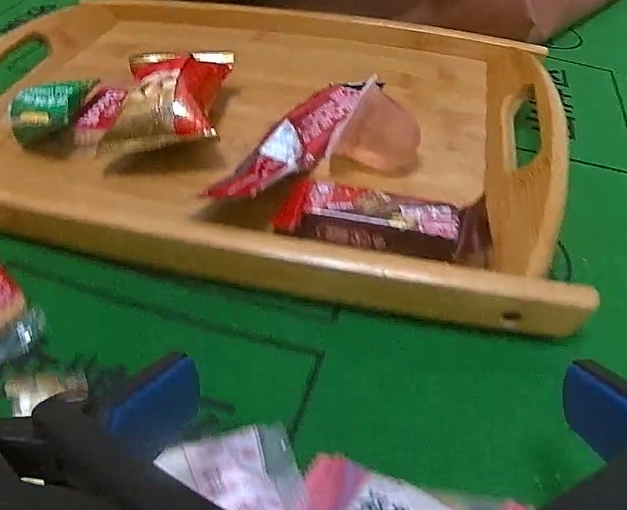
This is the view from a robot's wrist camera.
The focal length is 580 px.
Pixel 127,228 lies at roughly 23.5 centimeters from the camera.
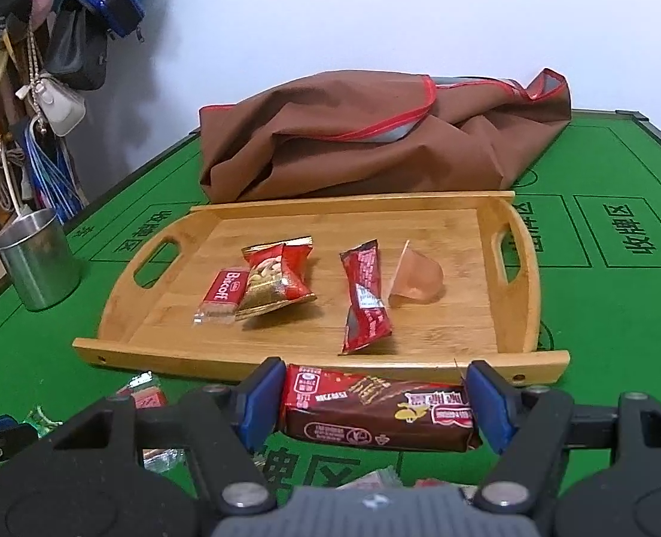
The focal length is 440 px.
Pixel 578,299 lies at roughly 32.4 centimeters from the camera.
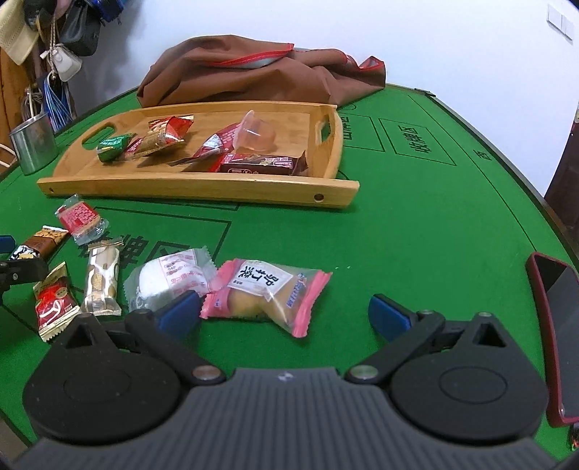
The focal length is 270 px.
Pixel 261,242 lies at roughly 20.1 centimeters from the camera.
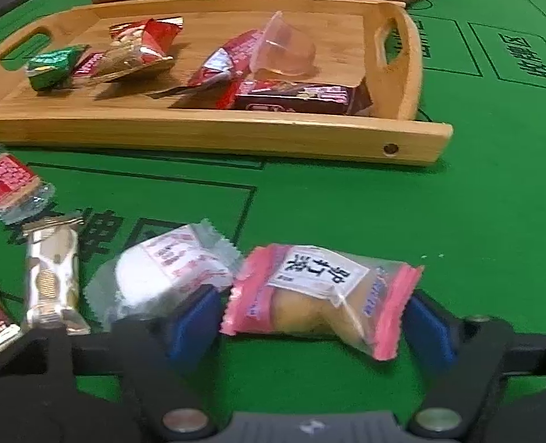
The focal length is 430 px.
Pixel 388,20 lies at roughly 32.8 centimeters from the camera.
